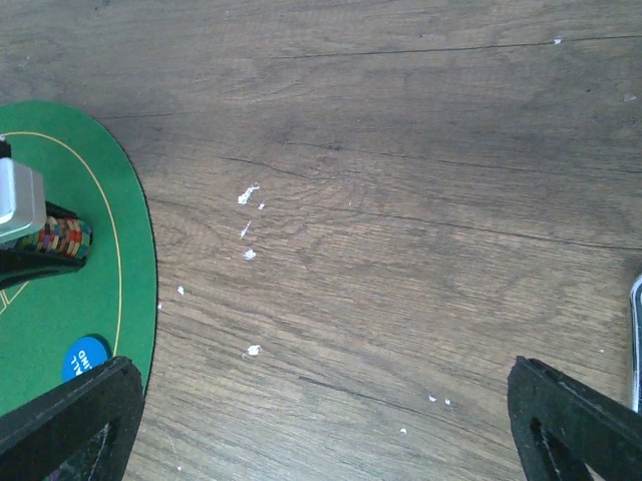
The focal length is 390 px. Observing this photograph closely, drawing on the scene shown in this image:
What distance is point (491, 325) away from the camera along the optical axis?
21.7 centimetres

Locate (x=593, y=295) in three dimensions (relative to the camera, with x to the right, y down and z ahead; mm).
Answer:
(143, 29, 203)

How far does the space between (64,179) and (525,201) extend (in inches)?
15.46

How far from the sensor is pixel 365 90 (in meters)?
0.278

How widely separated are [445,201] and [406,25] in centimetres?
13.6

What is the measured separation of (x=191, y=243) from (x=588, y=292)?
0.860 feet

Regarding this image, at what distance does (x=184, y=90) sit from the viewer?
1.124 feet

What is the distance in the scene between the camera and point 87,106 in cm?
38.6

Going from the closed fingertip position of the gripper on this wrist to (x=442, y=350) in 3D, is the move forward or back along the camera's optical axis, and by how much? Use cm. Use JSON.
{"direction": "forward", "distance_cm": 12.8}

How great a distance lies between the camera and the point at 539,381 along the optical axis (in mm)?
81

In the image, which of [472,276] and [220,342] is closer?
[472,276]

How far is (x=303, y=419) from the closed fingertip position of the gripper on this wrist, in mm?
168

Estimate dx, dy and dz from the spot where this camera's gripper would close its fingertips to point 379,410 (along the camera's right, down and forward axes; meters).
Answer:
(0.034, 0.065, 0.133)

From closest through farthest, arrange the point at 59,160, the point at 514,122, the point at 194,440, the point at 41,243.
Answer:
the point at 514,122
the point at 194,440
the point at 41,243
the point at 59,160

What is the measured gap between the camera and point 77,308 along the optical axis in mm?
330

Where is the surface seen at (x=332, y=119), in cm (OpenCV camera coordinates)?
(1.0, -8.7, 28.2)

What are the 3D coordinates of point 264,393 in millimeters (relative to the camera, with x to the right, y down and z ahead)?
(-36, 101, 256)

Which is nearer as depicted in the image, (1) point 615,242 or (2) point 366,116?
(1) point 615,242

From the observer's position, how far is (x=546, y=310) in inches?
8.23

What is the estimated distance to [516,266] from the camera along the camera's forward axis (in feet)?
0.718

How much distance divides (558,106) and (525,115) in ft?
0.059

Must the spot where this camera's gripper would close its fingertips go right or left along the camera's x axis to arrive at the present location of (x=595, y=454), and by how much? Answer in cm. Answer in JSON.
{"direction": "right", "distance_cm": 4.5}

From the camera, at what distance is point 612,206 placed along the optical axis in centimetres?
20.8

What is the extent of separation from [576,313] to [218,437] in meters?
0.231

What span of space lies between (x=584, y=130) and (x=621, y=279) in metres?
0.086

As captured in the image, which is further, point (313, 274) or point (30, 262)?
point (30, 262)

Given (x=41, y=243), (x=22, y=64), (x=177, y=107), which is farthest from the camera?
(x=22, y=64)
